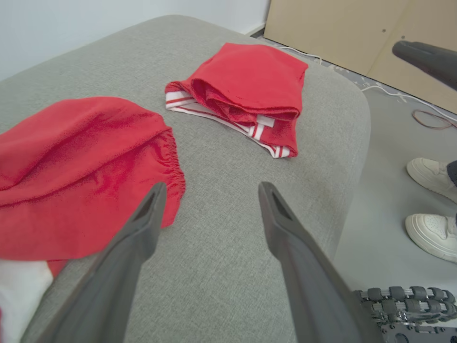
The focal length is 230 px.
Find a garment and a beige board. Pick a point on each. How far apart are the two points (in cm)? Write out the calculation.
Garment: pixel (21, 203), depth ≈ 15.8 cm
Beige board: pixel (332, 29), depth ≈ 108.6 cm
Gap across the image ≈ 100.6 cm
Depth gap = 108.6 - 15.8 = 92.8 cm
Distance = √(gap across the image² + depth gap²) = √(100.6² + 92.8²) = 136.9 cm
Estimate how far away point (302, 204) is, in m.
0.250
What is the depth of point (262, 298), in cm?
18.4
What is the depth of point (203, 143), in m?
0.260
